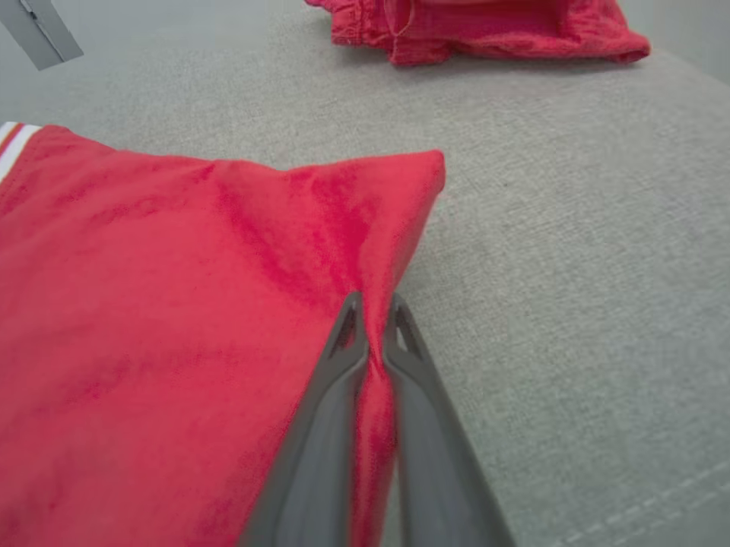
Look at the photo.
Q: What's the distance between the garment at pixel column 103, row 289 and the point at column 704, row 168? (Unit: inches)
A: 8.1 in
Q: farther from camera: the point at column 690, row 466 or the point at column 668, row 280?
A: The point at column 668, row 280
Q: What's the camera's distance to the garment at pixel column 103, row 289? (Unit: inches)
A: 4.5 in
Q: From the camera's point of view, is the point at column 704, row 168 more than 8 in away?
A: No
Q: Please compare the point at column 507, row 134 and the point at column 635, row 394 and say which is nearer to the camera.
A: The point at column 635, row 394
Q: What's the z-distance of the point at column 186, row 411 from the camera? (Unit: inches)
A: 3.6 in
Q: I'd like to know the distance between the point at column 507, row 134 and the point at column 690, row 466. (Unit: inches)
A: 5.0 in
